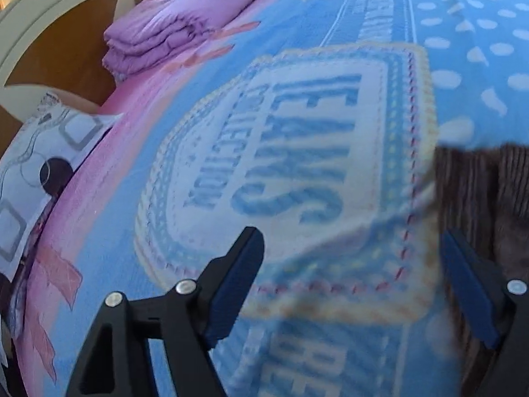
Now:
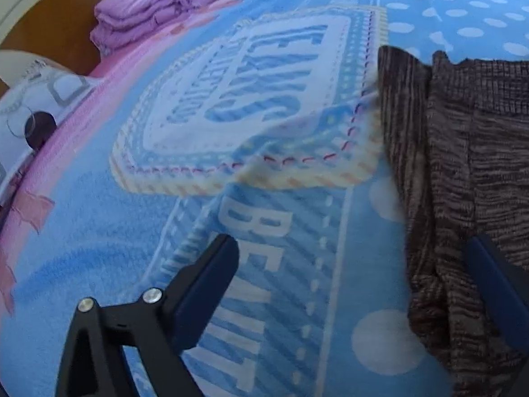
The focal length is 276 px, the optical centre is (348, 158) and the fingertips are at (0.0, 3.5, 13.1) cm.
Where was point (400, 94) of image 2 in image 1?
[462, 216]
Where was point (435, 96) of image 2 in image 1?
[503, 218]
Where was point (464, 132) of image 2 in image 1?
[528, 260]
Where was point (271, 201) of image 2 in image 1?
[322, 334]
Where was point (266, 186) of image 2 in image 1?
[315, 316]
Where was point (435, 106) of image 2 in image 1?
[504, 233]
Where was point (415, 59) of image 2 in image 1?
[477, 160]
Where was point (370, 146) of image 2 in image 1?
[427, 273]
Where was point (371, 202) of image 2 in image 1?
[428, 342]
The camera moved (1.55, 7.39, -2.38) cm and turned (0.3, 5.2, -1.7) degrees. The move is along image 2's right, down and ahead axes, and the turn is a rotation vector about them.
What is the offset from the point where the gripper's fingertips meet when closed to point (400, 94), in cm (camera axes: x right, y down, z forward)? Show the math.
In image 1: (462, 216)
Lens distortion: small
With the camera's turn undone = (462, 216) rotated by (-0.3, -5.2, 1.7) degrees = (432, 219)
Disparity in y = 219 - 94 = 125 px
Pixels from centre = 219 - 158 = 61 px
Depth = (focal length * move down - pixels from centre * move ahead) / disparity = (276 * 7.39 - 61 * (-2.38)) / 125 = (2039.64 - (-145.18)) / 125 = 2184.82 / 125 = 17.5 cm
Right of the camera = (x - centre x) * depth / focal length = (400 - 348) * 17.5 / 276 = 3.3 cm
Down from the camera = (y - centre y) * depth / focal length = (94 - 158) * 17.5 / 276 = -4.1 cm
From the fingertips = (right, down, depth) - fingertips = (3.3, -4.1, 17.5) - (0.0, 3.5, 13.1) = (3.3, -7.6, 4.4) cm
Between the fingers? no
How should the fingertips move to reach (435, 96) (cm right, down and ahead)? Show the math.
In image 1: (503, 218)
Lens distortion: too large to triangulate
Estimated depth ~ 16.7 cm
Right of the camera ~ 5.5 cm
Down from the camera ~ -4.0 cm
From the fingertips = (right, down, depth) - fingertips = (5.5, -4.0, 16.7) - (0.0, 3.5, 13.1) = (5.5, -7.5, 3.6) cm
Between the fingers? no
